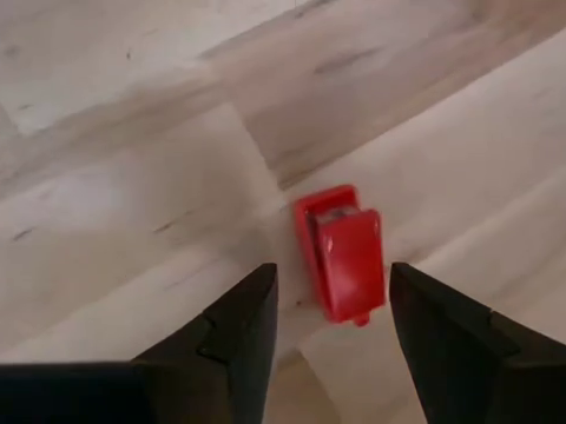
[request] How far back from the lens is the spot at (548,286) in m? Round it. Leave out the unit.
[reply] 0.15
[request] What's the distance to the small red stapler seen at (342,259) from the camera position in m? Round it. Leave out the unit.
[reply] 0.10
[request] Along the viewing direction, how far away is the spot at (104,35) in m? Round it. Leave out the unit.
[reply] 0.10
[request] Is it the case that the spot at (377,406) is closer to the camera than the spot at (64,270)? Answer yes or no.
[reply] no
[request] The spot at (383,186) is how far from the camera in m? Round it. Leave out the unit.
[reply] 0.12
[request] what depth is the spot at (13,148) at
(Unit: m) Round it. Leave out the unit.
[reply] 0.10
